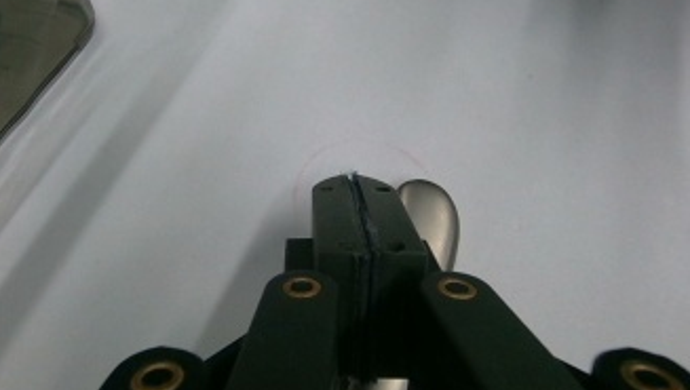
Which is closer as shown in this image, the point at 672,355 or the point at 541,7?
the point at 672,355

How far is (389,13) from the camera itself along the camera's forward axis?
15.2cm

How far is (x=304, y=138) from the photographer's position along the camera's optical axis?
12.6cm

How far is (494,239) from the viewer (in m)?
0.122

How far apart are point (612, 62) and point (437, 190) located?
0.092 metres

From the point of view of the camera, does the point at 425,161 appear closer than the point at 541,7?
Yes

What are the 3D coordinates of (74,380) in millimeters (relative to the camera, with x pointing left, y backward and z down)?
(56, -91, 38)

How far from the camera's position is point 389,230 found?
8.1cm

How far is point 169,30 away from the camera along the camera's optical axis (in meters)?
0.135

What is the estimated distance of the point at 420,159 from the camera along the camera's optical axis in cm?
12.9

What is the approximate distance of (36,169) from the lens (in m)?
0.109

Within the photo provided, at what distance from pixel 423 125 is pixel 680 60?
102 millimetres

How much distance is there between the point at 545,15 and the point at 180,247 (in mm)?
145

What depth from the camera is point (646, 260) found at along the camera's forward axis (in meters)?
0.128

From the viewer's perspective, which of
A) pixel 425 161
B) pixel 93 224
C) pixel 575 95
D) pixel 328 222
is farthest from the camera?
pixel 575 95

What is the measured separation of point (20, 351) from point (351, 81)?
0.107 metres

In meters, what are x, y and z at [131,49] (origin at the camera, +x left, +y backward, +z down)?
(0.063, -0.129, -0.043)

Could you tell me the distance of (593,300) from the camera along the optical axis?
120mm

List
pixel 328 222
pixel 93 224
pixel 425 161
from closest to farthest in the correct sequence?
pixel 328 222
pixel 93 224
pixel 425 161

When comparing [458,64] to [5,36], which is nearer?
[5,36]

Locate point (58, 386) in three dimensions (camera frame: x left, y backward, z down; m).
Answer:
(0.059, -0.090, 0.039)

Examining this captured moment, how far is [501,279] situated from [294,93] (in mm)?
75

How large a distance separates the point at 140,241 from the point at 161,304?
1.6cm
